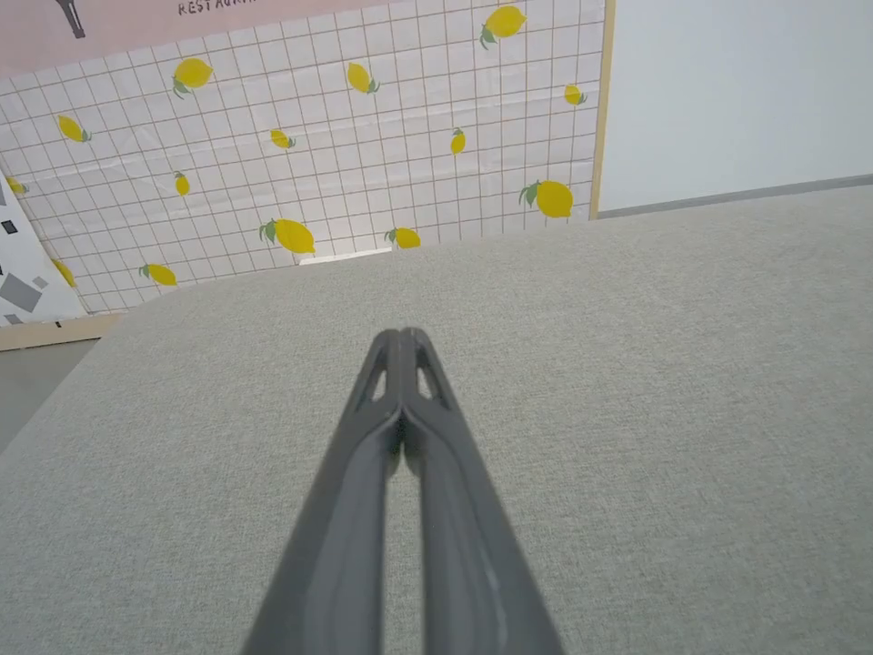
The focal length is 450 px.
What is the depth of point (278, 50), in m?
0.821
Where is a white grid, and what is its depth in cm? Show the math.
Pixel: (370, 178)
Edges: (22, 200), (597, 88)
Size in the image = √((597 - 22)² + (200 - 88)²) = 586 px
True size ≈ 124.2 cm
Depth = focal length × true size / size in the image = 450 × 124.2 / 586 = 95.4 cm
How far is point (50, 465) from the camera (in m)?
0.315
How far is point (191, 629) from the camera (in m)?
0.206
